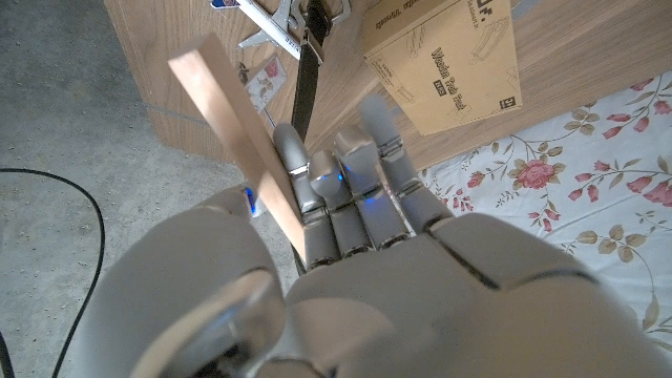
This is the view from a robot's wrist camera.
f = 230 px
<question>Tell me how far into the scene the surface at column 504, row 123 sits, measured from the camera. I need it in cm.</question>
<answer>48.5cm</answer>
<question>Give the 3D distance separating the surface at column 83, row 158 and the surface at column 585, row 110. I need it in cm.</question>
<answer>115.8cm</answer>
<question>The surface at column 415, row 87 is how far from the camera in cm?</question>
<answer>32.1cm</answer>
<question>Which one is more in the foreground, the surface at column 468, row 35 or the surface at column 585, row 110?</question>
<answer>The surface at column 468, row 35</answer>
<question>What's the range from the camera to the surface at column 149, row 156 in cm?</question>
<answer>71.2cm</answer>
